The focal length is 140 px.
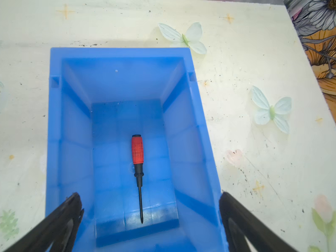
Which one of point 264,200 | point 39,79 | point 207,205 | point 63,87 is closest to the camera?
point 63,87

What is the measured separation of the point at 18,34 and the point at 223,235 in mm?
416

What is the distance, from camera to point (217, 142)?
28.5cm

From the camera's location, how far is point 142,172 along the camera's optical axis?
0.734 feet

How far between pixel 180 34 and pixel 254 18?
229mm

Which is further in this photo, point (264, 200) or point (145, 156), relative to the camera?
point (264, 200)

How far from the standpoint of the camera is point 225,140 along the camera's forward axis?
290 mm

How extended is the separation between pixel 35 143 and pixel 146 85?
19.2 cm

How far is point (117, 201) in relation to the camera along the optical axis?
0.213 metres

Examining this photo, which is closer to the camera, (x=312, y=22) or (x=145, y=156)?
(x=145, y=156)

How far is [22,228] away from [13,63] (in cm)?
24.3

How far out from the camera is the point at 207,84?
0.309 meters

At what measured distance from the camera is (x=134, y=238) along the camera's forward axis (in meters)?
0.209

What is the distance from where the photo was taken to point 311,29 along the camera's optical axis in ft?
1.520

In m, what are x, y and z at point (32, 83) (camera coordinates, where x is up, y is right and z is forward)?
(0.068, -0.230, 0.213)

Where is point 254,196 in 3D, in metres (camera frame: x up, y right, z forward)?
(-0.119, 0.155, 0.281)

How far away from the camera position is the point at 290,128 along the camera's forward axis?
0.341 meters

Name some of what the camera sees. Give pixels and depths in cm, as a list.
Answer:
- bin [120,52]: 14.6 cm
- screwdriver [137,152]: 21.8 cm
- counter [238,152]: 29.3 cm
